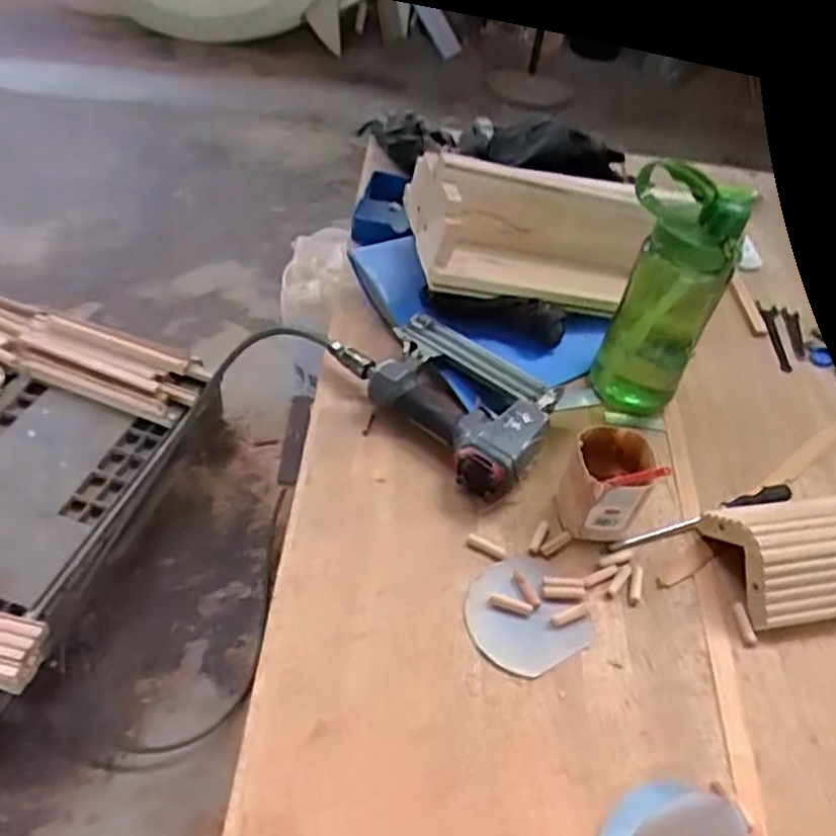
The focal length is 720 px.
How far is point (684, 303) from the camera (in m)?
0.787
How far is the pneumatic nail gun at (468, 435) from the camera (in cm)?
83.3
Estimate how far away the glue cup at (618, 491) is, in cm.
73.9
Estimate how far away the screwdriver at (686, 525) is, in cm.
77.3
